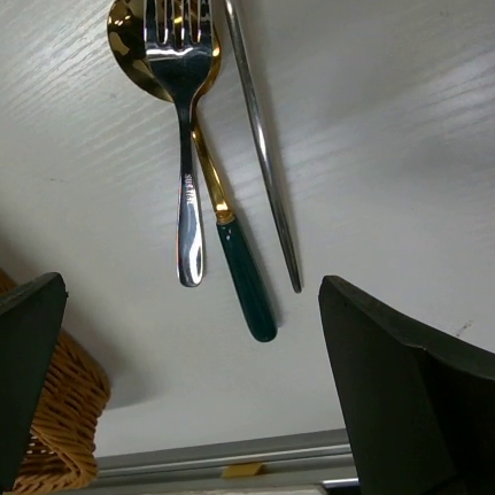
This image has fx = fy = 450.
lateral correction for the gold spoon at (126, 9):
left
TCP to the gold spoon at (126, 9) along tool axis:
75 millimeters
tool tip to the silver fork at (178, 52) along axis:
67 millimeters
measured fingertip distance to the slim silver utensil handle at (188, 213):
70 millimeters
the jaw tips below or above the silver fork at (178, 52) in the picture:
below
